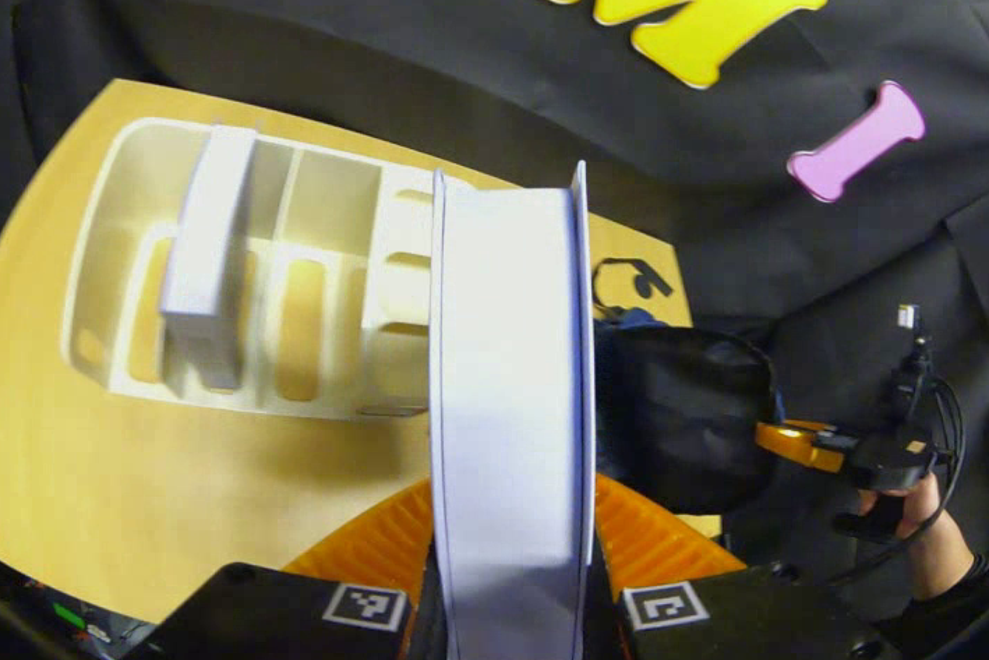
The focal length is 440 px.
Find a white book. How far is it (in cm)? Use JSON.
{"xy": [514, 412], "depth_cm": 10.7}
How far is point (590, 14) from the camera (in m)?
0.43
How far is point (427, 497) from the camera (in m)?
0.12
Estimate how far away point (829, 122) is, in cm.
52.7
